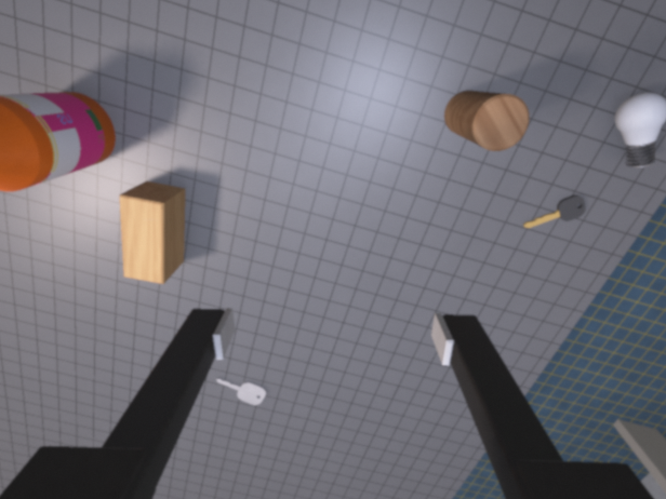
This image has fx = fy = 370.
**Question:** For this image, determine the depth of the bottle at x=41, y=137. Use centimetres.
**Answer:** 22.1

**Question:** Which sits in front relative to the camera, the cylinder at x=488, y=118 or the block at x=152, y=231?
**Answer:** cylinder

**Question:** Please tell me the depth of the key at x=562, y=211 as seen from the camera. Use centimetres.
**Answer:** 30.2

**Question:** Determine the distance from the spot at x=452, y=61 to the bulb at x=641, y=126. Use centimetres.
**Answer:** 13.3

